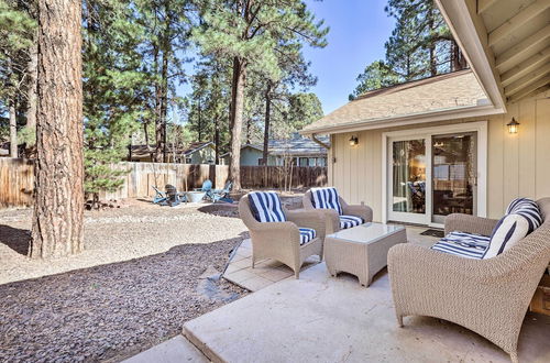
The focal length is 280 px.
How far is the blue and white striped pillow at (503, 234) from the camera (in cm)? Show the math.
Edges: (482, 258), (529, 223)
True size ~ 38.5 cm
Apparent size = sqrt((529 - 482)**2 + (258 - 223)**2) = 59 px
Distance = focal length * true size / apparent size = 280 * 38.5 / 59 = 182.7 cm
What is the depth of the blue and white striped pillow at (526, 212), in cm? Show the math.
Edges: (511, 201), (541, 224)
True size ~ 30.4 cm
Apparent size = sqrt((541 - 511)**2 + (224 - 201)**2) = 38 px
Distance = focal length * true size / apparent size = 280 * 30.4 / 38 = 224.0 cm
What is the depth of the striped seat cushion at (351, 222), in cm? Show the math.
Edges: (340, 222), (362, 219)
True size ~ 35.6 cm
Apparent size = sqrt((362 - 340)**2 + (222 - 219)**2) = 22 px
Distance = focal length * true size / apparent size = 280 * 35.6 / 22 = 453.1 cm
